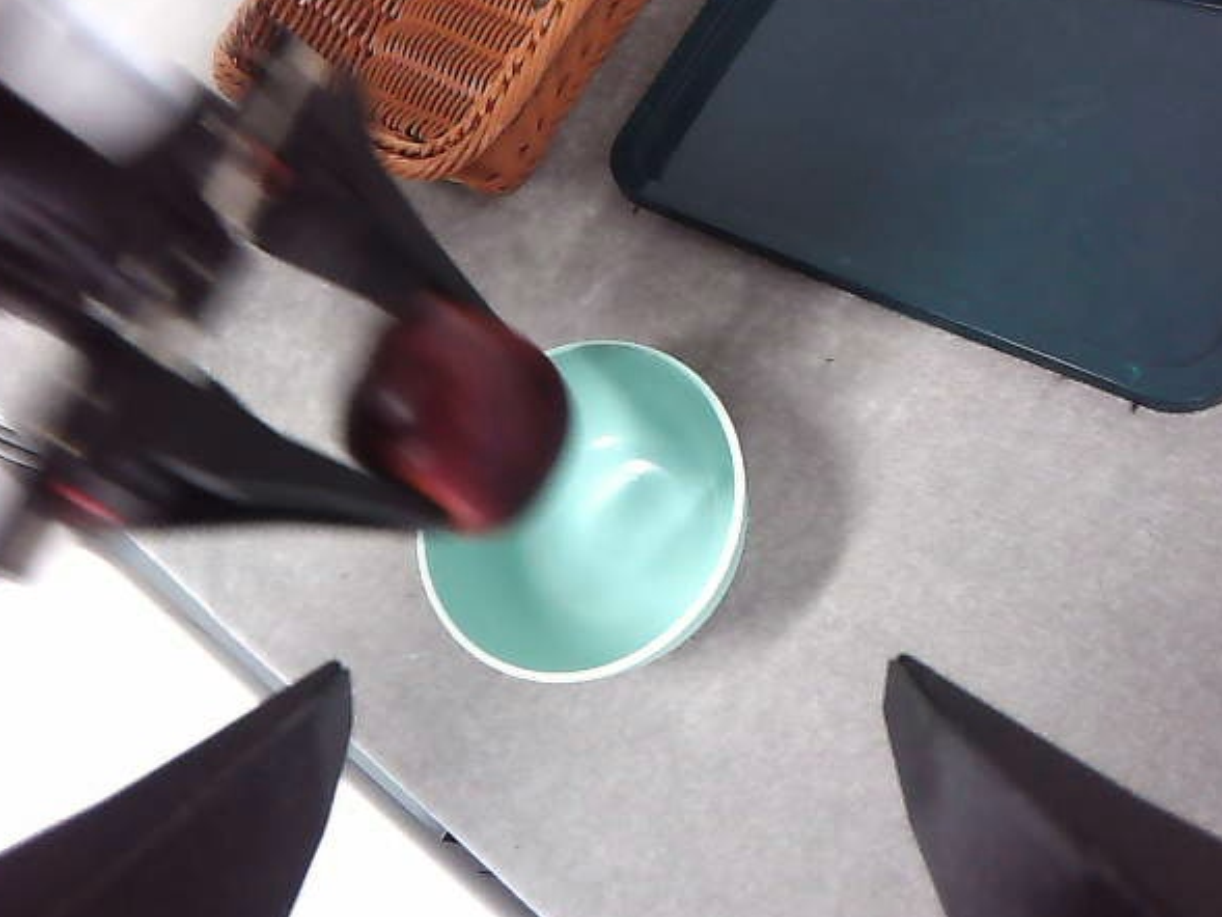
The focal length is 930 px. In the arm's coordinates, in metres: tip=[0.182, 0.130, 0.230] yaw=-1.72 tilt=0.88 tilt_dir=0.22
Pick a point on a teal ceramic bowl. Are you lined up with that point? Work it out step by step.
Teal ceramic bowl: at (623, 554)
Spot straight below the gripper: (879, 816)
Offset right in the image ≈ -0.085 m
Offset up in the image ≈ 0.095 m
Image right, in the arm's axes = (cos(yaw), sin(yaw)) = (cos(-1.72), sin(-1.72)) = (-0.149, -0.989)
Image up, in the arm's axes = (-sin(yaw), cos(yaw)) = (0.989, -0.149)
Move = offset right · image right + offset up · image up = -0.085 · (-0.149, -0.989) + 0.095 · (0.989, -0.149) = (0.107, 0.070) m
Target = tip + move = (0.182, 0.130) + (0.107, 0.070) = (0.289, 0.200) m
Distance to move = √(0.107² + 0.070²) = 0.128 m
Lined up (within 0.02 m)? 0.128 ≥ 0.02, so no
